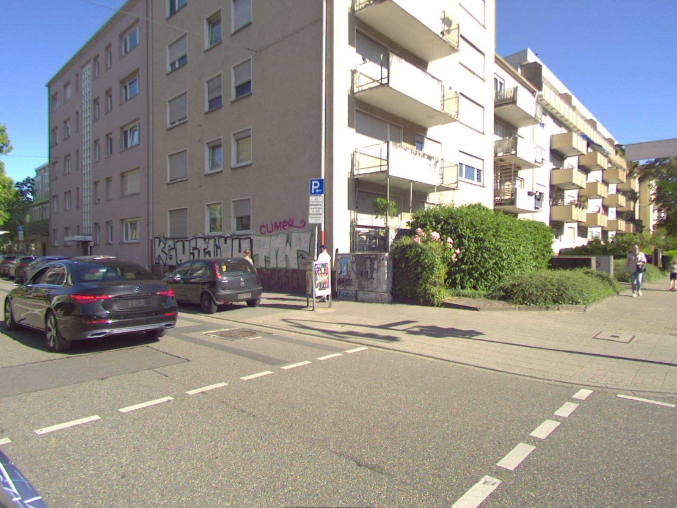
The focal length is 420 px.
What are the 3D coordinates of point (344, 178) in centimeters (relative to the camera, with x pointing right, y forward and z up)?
(21, 1430, 248)

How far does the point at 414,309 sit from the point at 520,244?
4732 mm

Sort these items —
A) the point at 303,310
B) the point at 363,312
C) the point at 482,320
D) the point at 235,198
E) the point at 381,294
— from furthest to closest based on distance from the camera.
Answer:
the point at 235,198
the point at 381,294
the point at 303,310
the point at 363,312
the point at 482,320

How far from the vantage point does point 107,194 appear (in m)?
27.5

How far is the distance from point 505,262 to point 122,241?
887 inches

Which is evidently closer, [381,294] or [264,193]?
[381,294]

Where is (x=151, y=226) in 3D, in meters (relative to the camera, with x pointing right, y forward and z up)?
(-10.13, 22.71, 1.46)

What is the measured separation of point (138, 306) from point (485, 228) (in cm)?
968

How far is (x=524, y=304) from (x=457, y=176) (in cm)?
759

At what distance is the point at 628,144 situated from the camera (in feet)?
20.9

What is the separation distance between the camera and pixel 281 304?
12725mm

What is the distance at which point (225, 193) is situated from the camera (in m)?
18.0

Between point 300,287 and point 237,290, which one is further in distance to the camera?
point 300,287

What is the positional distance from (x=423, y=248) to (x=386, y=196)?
5.15 metres

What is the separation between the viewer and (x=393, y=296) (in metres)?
12.2

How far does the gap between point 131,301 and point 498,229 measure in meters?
10.3

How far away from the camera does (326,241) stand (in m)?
14.1

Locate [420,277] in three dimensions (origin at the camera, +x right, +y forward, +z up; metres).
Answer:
(2.24, 11.51, -0.61)

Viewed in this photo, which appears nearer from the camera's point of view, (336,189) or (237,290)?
(237,290)

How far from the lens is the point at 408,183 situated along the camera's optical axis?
1555 cm

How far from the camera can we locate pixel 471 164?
2179cm

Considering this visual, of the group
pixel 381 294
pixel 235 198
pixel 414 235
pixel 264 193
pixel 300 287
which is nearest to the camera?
pixel 381 294

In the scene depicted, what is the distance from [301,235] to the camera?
14911 mm
